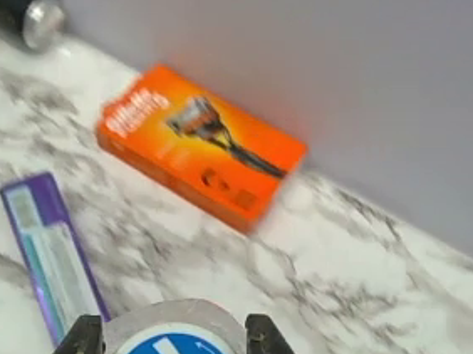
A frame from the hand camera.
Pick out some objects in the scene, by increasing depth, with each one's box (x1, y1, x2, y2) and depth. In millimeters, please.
purple and white box: [0, 173, 111, 344], 524 mm
orange box: [97, 65, 307, 232], 604 mm

